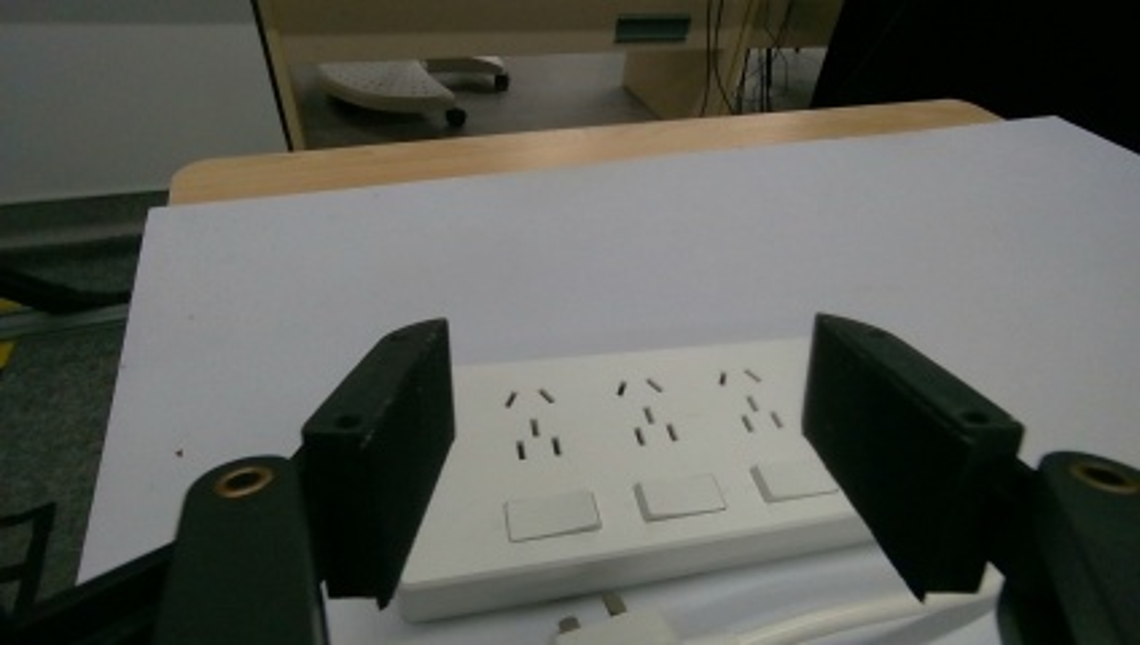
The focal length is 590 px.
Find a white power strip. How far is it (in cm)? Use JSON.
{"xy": [635, 474], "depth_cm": 20.4}
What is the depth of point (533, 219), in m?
0.36
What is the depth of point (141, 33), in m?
1.11
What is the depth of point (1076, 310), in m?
0.35
